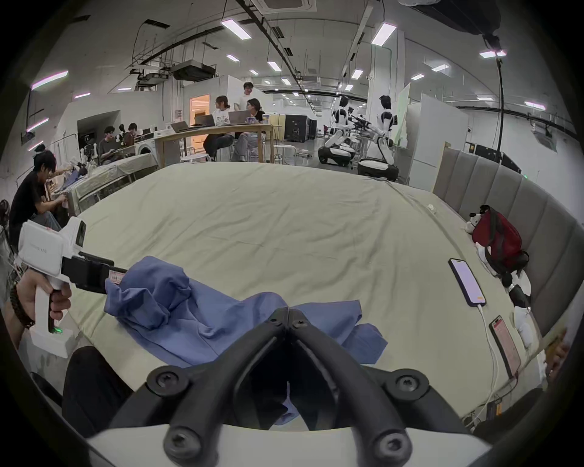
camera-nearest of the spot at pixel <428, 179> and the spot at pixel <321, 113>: The spot at pixel <428, 179>.
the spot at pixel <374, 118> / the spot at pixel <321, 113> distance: 3.29 meters.
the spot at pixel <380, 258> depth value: 0.35 meters.
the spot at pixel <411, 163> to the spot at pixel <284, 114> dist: 6.35 meters.
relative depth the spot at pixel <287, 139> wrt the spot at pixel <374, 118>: 2.97 meters.
